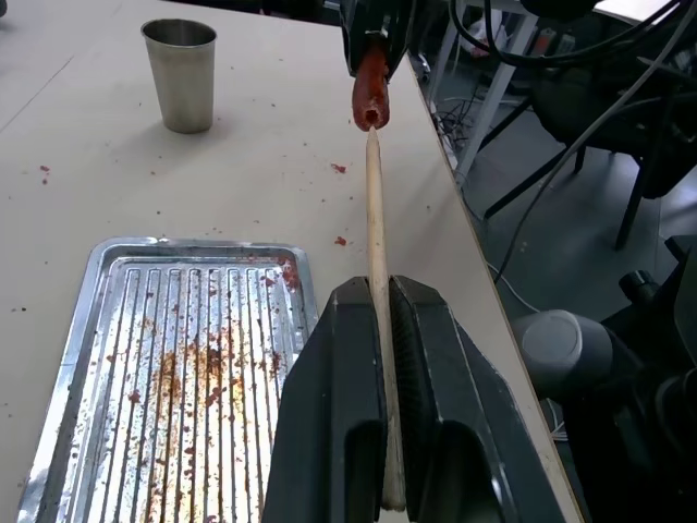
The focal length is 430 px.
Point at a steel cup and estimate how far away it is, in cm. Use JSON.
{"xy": [182, 73], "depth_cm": 36.1}
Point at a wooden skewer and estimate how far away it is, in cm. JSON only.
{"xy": [376, 250], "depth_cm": 10.3}
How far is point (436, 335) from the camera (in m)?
0.071
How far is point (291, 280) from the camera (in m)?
0.283
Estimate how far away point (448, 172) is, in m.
0.408
